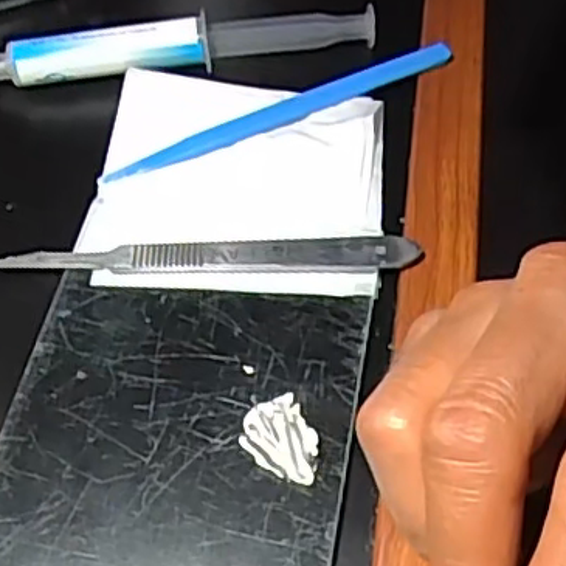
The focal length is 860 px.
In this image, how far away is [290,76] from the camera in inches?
13.99

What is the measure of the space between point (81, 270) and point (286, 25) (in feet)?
0.42

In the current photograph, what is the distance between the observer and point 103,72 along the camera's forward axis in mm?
339

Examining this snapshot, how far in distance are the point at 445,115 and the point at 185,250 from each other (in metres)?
0.11

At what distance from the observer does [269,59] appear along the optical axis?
348 mm

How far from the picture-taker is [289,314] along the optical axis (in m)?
0.27

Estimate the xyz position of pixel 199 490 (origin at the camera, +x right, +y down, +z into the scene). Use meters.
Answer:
(-0.024, 0.059, 0.238)

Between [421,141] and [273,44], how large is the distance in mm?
74

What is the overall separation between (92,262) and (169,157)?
0.179 feet

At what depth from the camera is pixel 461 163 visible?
30.8 cm

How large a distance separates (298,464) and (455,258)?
0.295 feet

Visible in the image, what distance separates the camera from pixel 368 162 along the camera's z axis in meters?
0.31

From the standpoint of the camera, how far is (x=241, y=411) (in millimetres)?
251

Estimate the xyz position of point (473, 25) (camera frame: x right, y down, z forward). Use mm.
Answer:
(74, -99, 353)

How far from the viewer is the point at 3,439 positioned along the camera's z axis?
0.25 metres

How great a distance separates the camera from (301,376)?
0.847 ft

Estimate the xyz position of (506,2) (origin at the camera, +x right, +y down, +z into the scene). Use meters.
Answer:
(0.300, -0.373, 1.228)

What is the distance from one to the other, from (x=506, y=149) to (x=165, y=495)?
1.35 m
